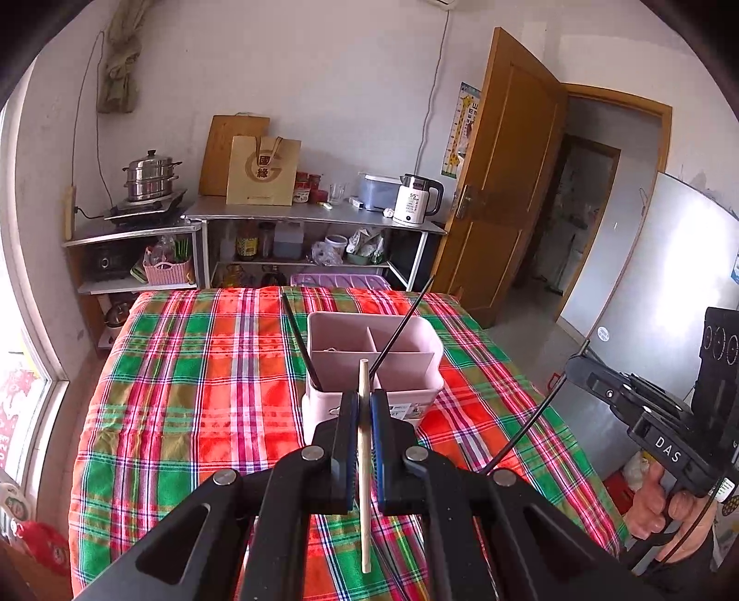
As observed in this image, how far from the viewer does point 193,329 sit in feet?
1.438

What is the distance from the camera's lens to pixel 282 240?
140.2 centimetres

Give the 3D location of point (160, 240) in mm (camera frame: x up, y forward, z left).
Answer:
(362, 956, 888)

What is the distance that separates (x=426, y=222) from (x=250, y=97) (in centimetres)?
115.1

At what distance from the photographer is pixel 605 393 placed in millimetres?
131

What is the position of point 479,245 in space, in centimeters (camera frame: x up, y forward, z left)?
(44.8, 150.1, -65.3)

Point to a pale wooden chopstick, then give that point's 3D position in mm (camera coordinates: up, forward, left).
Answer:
[365, 463], at (-58, 109, 0)

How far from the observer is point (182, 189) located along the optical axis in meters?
1.108

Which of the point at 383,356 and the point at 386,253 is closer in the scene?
the point at 383,356

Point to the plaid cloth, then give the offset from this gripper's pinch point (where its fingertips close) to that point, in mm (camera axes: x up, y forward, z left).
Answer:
(194, 370), offset (-36, 238, 258)

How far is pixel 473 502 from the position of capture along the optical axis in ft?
0.206

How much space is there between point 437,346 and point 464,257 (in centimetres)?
133.0

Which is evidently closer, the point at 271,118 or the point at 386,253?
the point at 271,118

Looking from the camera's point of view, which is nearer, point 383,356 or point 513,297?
point 383,356

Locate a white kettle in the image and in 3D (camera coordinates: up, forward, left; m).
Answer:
(416, 201), at (0.550, 1.187, -0.227)

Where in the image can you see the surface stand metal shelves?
(314,217)

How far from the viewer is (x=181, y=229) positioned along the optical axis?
879 millimetres

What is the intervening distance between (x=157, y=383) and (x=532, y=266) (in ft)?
12.481

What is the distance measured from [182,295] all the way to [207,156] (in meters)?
1.051

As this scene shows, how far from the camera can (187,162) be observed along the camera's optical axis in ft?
3.546

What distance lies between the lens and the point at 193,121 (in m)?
0.966

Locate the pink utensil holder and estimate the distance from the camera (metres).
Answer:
[416,365], 0.330 metres
